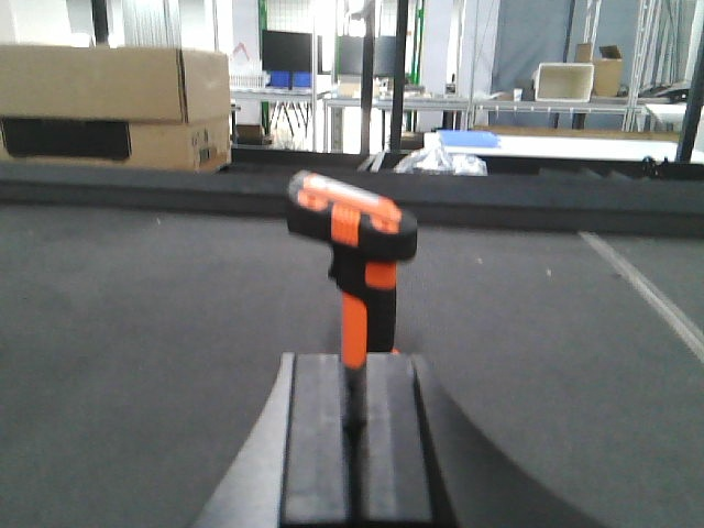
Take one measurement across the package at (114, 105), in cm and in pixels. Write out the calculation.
Actual size ≈ 21.7 cm
Opposite edges: (113, 165), (116, 48)
Size in pixels = √((116 - 113)² + (165 - 48)²) = 117 px
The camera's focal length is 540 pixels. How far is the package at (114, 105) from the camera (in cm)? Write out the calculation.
Depth = focal length · actual size / size in pixels = 540 · 21.7 / 117 = 100.2 cm
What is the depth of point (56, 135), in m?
1.058
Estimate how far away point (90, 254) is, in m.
0.804
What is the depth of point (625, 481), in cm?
38.1
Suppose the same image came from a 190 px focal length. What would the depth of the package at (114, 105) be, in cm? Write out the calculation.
Depth = focal length · actual size / size in pixels = 190 · 21.7 / 117 = 35.2 cm
